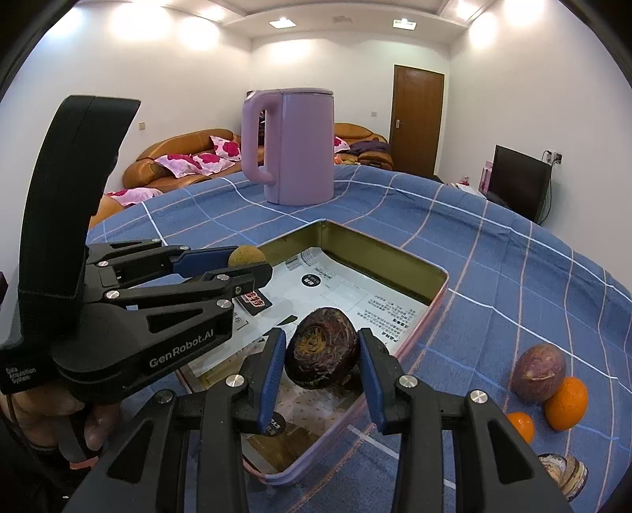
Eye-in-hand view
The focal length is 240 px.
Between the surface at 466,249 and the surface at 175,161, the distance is 241.4 cm.
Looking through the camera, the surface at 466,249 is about 30.7 cm away.
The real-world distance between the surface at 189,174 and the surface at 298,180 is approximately 203.6 cm.
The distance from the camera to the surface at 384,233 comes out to 33.6 cm.
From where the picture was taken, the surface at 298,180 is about 40.2 cm away.
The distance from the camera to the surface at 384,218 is 37.6 cm.
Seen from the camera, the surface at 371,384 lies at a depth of 8.2 cm.
